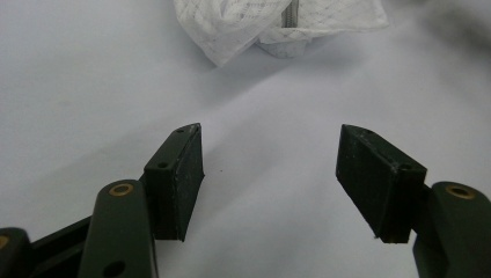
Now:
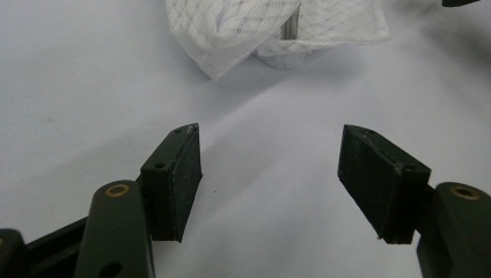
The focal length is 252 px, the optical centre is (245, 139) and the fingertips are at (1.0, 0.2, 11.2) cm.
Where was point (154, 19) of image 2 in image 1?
[161, 11]
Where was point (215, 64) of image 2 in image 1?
[220, 49]
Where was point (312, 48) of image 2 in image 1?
[312, 35]
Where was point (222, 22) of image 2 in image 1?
[226, 8]
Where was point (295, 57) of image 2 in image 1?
[296, 45]
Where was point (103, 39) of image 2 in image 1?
[114, 31]
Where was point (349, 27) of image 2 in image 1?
[347, 15]
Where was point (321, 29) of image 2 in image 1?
[320, 17]
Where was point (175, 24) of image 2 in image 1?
[181, 13]
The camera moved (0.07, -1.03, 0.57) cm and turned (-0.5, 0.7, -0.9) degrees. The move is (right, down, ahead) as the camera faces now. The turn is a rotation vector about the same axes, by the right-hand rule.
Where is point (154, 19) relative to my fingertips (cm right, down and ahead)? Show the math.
In image 1: (161, 11)
Lens distortion: small
Corrected for the turn = (161, 11) rotated by (0.5, -0.7, 0.9) degrees = (159, 6)
Parallax in y = 6 - 19 = -13 px
Pixels from centre = 6 - 139 = -133 px
Depth = (focal length * move down - pixels from centre * move ahead) / parallax = (252 * (-1.03) - (-133) * 0.57) / (-13) = (-259.56 - (-75.81)) / (-13) = -183.75 / (-13) = 14.1 cm
Right of the camera = (x - centre x) * depth / focal length = (154 - 245) * 14.1 / 252 = -5.1 cm
Down from the camera = (y - centre y) * depth / focal length = (19 - 139) * 14.1 / 252 = -6.7 cm
Offset = (right, down, depth) - fingertips = (-5.1, -6.7, 14.1) - (1.0, 0.2, 11.2) = (-6.1, -6.9, 2.9) cm
Is that point where the fingertips would close? no
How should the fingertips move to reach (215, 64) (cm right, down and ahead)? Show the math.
In image 1: (220, 49)
Lens distortion: small
Corrected for the turn = (220, 49) rotated by (0.5, -0.7, 0.9) degrees = (218, 46)
Parallax in y = 46 - 64 = -18 px
Pixels from centre = 46 - 139 = -93 px
Depth = (focal length * move down - pixels from centre * move ahead) / parallax = (252 * (-1.03) - (-93) * 0.57) / (-18) = (-259.56 - (-53.01)) / (-18) = -206.55 / (-18) = 11.5 cm
Right of the camera = (x - centre x) * depth / focal length = (215 - 245) * 11.5 / 252 = -1.4 cm
Down from the camera = (y - centre y) * depth / focal length = (64 - 139) * 11.5 / 252 = -3.4 cm
Offset = (right, down, depth) - fingertips = (-1.4, -3.4, 11.5) - (1.0, 0.2, 11.2) = (-2.4, -3.6, 0.3) cm
Is that point where the fingertips would close? no
